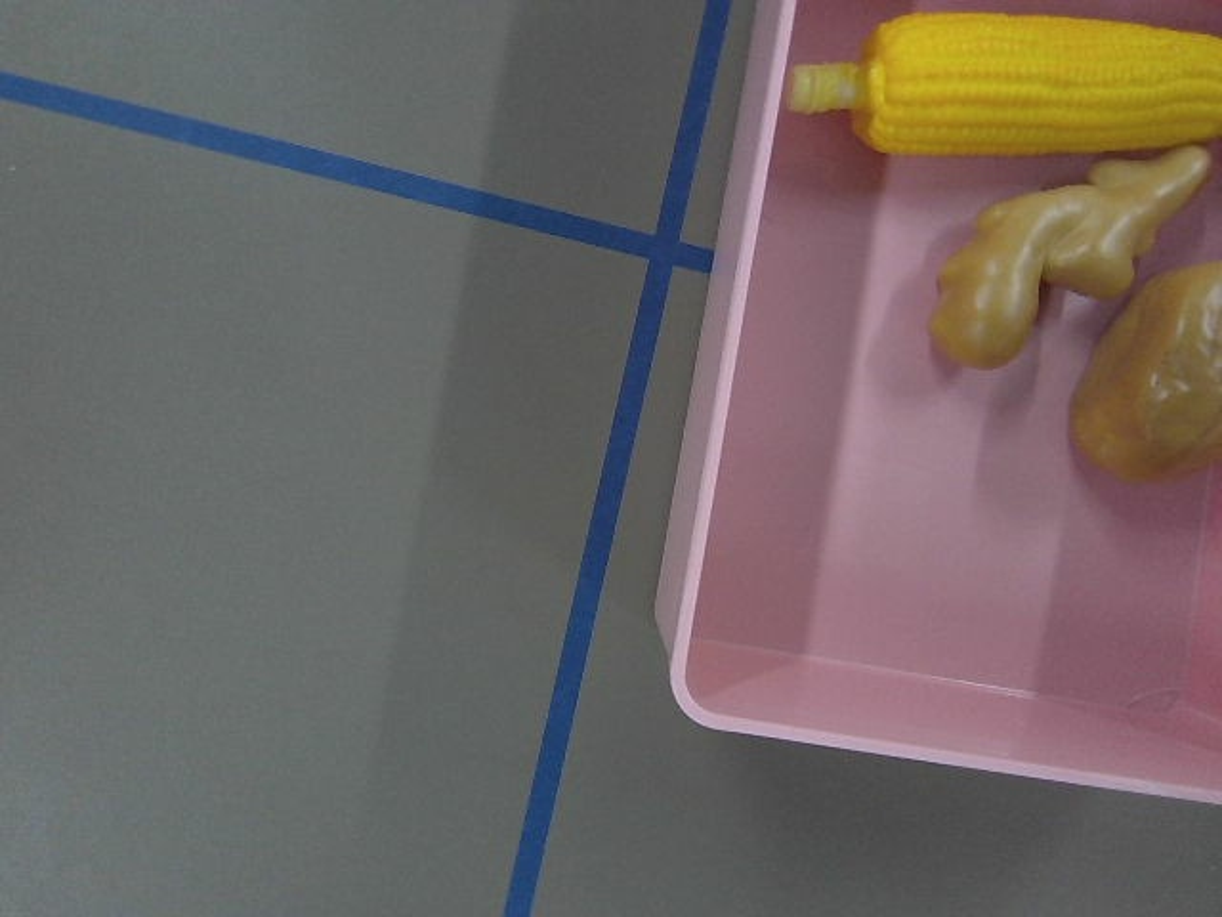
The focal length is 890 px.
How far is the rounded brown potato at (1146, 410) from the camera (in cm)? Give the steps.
Real size ≈ 7.7 cm
Edges: (1146, 283), (1146, 480)
Size in the image = 480 − 283 = 197 px
Distance from the camera = focal length × real size / size in the image = 890 × 7.7 / 197 = 34.8 cm
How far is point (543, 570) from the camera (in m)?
0.341
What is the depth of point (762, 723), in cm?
24.6
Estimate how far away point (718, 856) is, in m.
0.342
